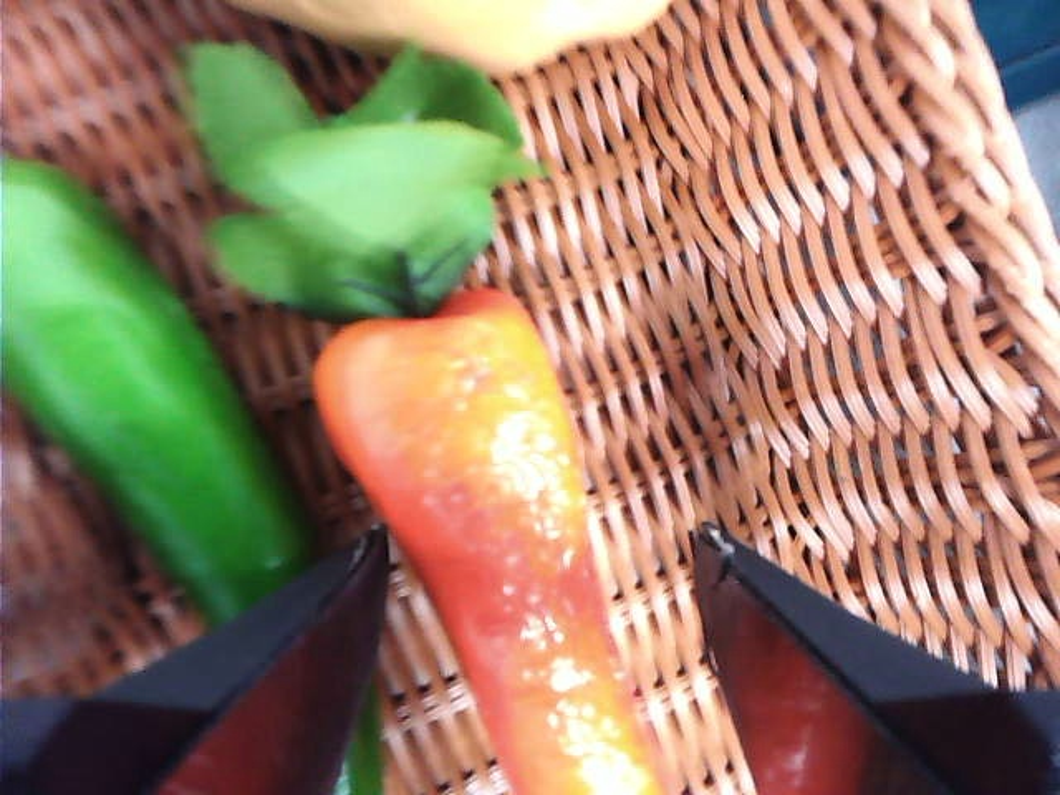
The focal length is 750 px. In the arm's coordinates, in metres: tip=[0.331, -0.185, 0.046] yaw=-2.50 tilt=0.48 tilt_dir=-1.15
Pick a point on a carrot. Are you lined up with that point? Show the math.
Carrot: pixel (487, 512)
Spot straight below the gripper: (542, 550)
Gap right in the image ≈ -0.010 m
Gap up in the image ≈ 0.006 m
Image right, in the arm's axes = (cos(yaw), sin(yaw)) = (cos(-2.50), sin(-2.50)) = (-0.801, -0.598)
Image up, in the arm's axes = (-sin(yaw), cos(yaw)) = (0.598, -0.801)
Move = gap right × image right + gap up × image up = -0.010 × (-0.801, -0.598) + 0.006 × (0.598, -0.801) = (0.012, 0.001) m
Target = tip + move = (0.331, -0.185) + (0.012, 0.001) = (0.343, -0.184) m
Length of the move = √(0.012² + 0.001²) = 0.012 m
Lined up (within 0.02 m)? 0.012 < 0.02, so yes
